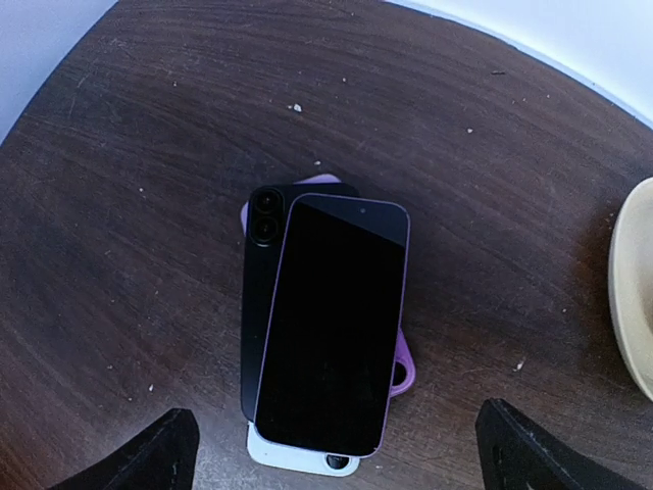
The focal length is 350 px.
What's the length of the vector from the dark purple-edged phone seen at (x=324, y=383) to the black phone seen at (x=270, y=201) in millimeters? 113
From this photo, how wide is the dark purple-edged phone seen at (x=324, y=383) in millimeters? 69
